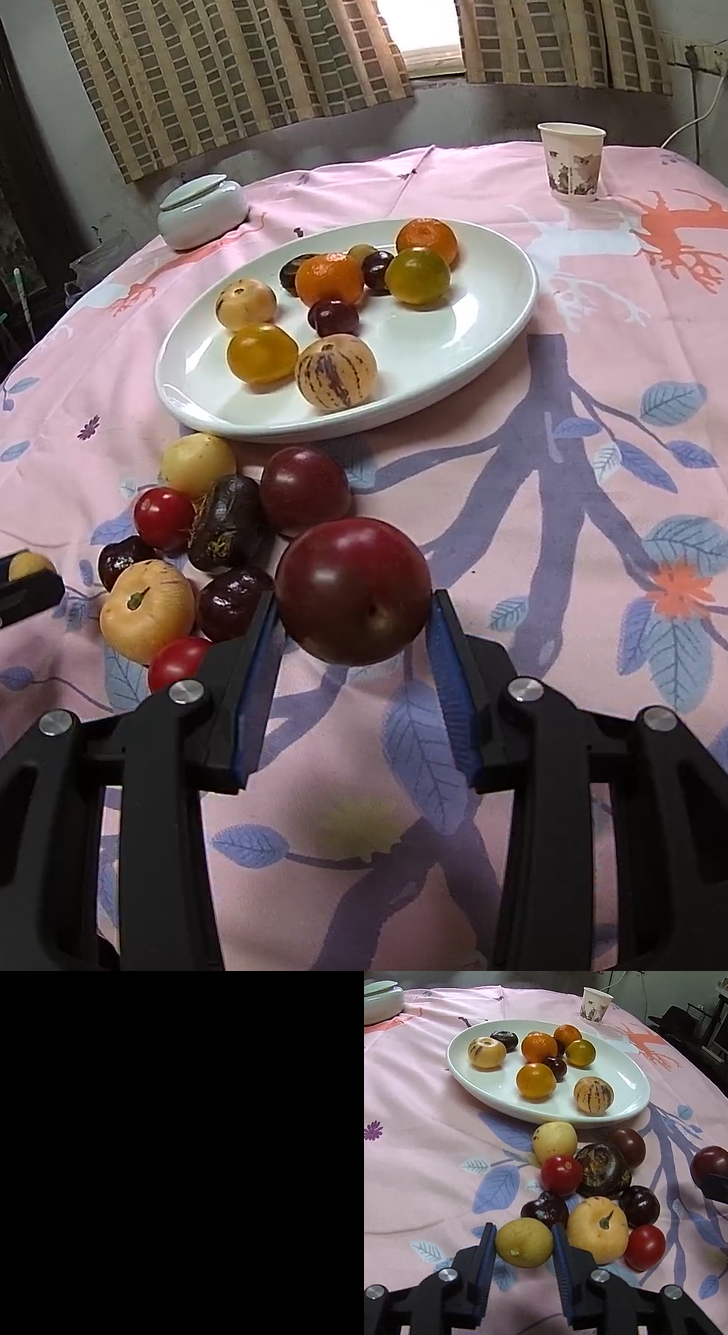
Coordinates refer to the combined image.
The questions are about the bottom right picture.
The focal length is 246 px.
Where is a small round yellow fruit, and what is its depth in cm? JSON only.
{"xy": [524, 1243], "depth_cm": 10.6}
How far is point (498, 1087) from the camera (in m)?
0.26
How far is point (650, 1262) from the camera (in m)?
0.14
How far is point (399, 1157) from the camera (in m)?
0.19
